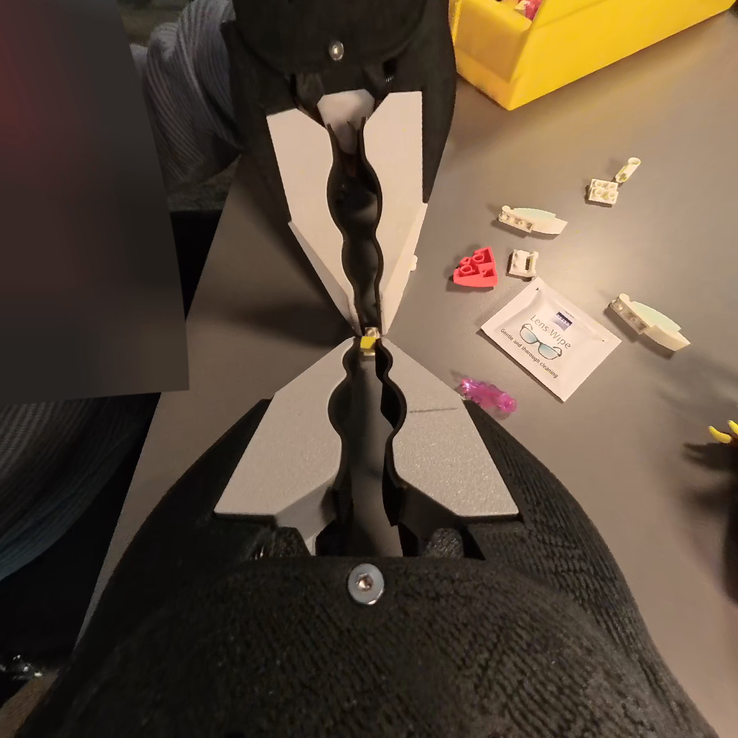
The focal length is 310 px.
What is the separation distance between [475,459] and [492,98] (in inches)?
11.61

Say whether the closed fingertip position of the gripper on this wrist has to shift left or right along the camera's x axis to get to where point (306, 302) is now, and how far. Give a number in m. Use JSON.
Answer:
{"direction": "left", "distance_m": 0.036}

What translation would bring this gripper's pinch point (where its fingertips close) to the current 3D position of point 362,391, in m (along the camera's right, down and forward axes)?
(-0.003, 0.025, 0.006)

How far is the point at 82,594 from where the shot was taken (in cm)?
21.1

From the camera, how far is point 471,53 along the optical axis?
0.23m

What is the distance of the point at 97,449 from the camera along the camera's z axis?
202mm

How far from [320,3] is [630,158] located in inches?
8.36

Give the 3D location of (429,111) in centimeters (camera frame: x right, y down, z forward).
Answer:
(2.5, -10.6, 12.7)

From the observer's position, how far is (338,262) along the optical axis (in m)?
0.15

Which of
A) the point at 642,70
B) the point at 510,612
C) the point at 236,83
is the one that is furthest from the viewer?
the point at 642,70

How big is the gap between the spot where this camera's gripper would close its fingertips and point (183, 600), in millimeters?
120

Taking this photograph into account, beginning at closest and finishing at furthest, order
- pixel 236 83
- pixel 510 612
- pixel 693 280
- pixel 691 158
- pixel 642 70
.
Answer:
pixel 510 612
pixel 236 83
pixel 693 280
pixel 691 158
pixel 642 70

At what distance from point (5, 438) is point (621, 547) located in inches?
11.61

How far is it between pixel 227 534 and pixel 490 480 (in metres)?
0.06

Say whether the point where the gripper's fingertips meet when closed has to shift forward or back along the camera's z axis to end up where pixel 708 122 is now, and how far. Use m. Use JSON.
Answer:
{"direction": "forward", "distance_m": 0.076}

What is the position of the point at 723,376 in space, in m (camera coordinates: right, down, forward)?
(0.179, 0.004, 0.157)

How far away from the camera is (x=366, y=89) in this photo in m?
0.13

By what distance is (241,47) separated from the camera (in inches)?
4.81

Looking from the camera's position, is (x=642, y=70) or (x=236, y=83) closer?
(x=236, y=83)

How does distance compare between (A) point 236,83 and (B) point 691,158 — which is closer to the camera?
(A) point 236,83

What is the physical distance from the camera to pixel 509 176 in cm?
21.4

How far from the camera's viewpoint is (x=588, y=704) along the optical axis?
39mm

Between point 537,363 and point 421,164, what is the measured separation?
110 millimetres

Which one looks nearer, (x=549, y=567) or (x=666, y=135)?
(x=549, y=567)

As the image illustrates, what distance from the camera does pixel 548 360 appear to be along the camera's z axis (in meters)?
0.16

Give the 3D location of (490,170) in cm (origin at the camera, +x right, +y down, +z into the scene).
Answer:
(8.5, -13.9, 21.6)

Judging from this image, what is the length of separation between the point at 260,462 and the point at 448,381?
0.11 meters
